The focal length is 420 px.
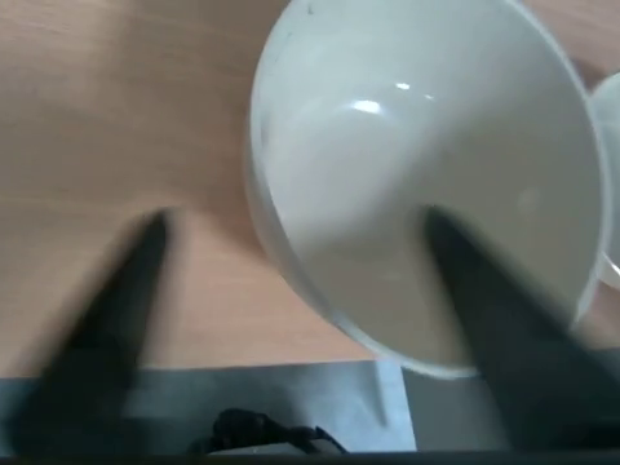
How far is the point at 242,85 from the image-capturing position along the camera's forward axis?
174mm

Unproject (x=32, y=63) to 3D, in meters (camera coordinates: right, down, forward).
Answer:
(-0.097, -0.059, 0.137)

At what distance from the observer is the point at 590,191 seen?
0.178 meters

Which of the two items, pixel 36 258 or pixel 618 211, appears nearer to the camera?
pixel 36 258

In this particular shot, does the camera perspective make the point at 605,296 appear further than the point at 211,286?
Yes

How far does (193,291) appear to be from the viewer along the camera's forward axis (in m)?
0.149

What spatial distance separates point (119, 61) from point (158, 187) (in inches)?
2.00

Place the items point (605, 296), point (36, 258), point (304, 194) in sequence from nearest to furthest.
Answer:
point (36, 258), point (304, 194), point (605, 296)

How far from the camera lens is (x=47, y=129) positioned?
13.5 cm

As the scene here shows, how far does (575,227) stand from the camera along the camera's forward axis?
0.177 meters

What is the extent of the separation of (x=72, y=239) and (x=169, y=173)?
41 mm

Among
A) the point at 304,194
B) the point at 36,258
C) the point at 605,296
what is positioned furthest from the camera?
the point at 605,296

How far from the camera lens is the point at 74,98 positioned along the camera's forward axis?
14.1 centimetres

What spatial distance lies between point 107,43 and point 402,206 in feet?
0.459

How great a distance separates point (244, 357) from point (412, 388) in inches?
34.19

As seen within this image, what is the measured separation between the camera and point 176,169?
0.154 metres

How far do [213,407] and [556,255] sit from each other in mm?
853

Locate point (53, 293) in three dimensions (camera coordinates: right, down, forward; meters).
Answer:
(-0.084, 0.020, 0.127)

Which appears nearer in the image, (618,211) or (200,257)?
(200,257)

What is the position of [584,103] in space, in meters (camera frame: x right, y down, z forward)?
(0.107, -0.051, 0.176)

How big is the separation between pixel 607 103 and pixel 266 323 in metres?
0.274

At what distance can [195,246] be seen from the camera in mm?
152

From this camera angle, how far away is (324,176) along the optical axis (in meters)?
0.183
